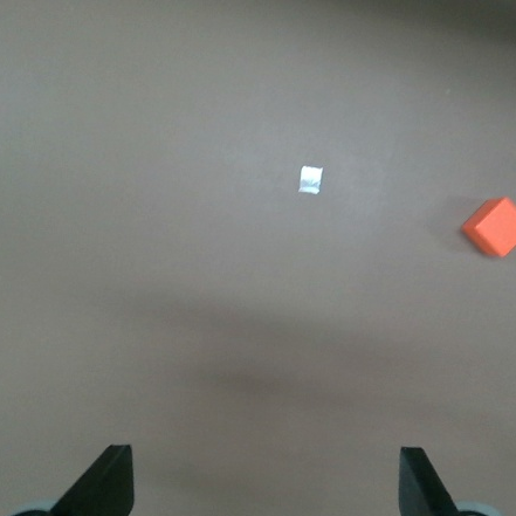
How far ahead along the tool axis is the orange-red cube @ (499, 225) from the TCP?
0.360 meters

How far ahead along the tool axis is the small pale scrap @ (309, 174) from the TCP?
0.407 meters

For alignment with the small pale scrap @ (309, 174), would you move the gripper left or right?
Right

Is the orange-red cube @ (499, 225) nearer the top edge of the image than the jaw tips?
Yes

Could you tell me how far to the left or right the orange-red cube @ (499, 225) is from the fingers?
0.240 meters right

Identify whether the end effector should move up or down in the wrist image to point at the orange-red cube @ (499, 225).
Up

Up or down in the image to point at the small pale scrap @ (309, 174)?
Up

